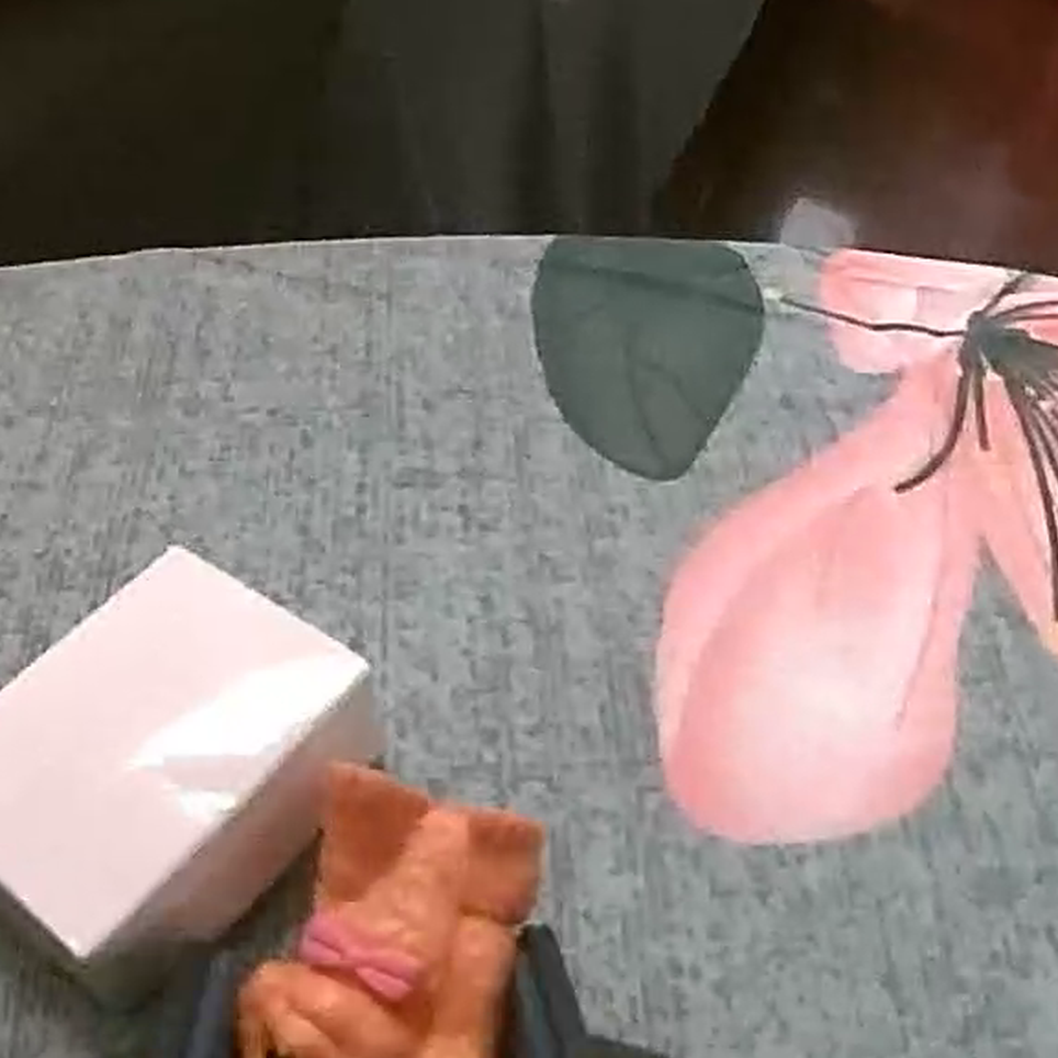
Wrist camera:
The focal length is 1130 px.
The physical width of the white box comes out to 5.0 centimetres.
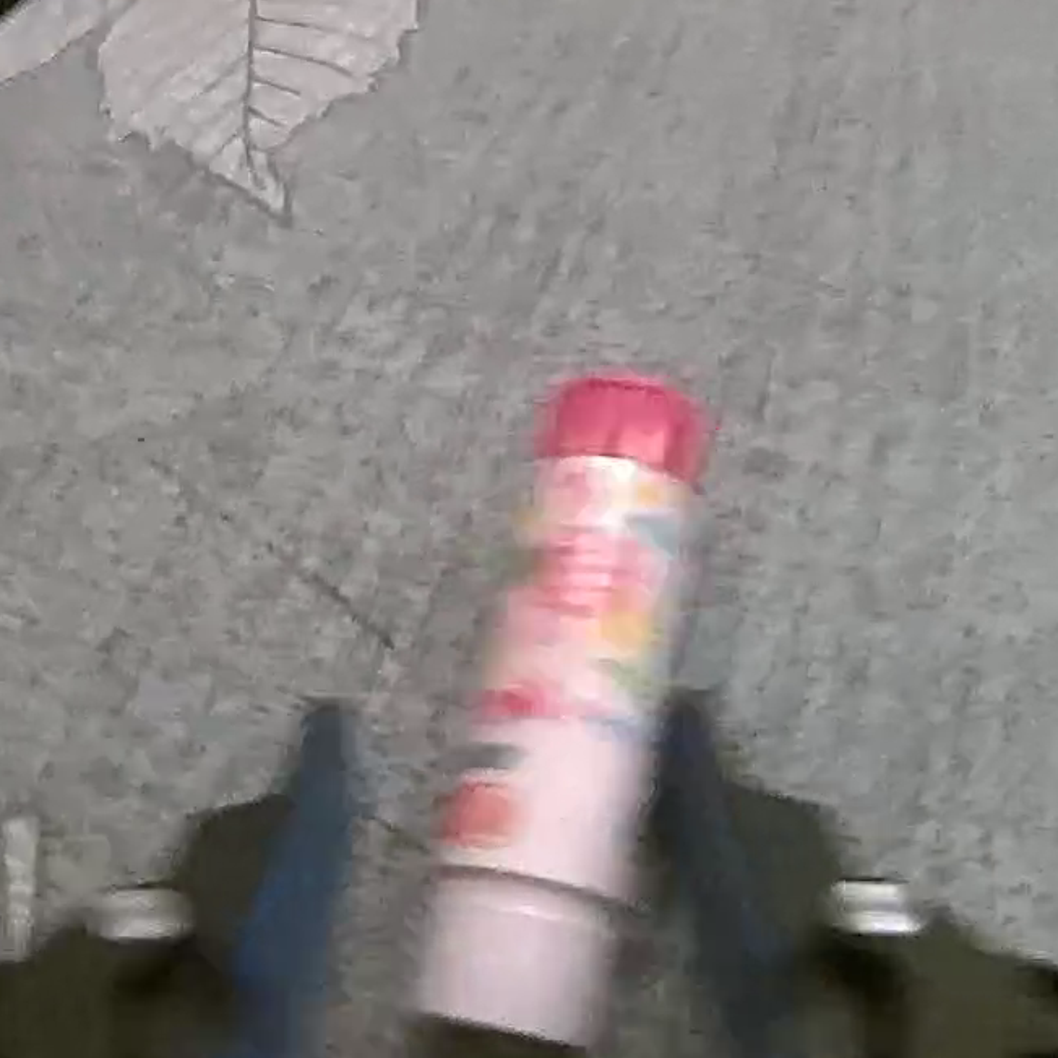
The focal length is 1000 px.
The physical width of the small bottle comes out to 2.1 centimetres.
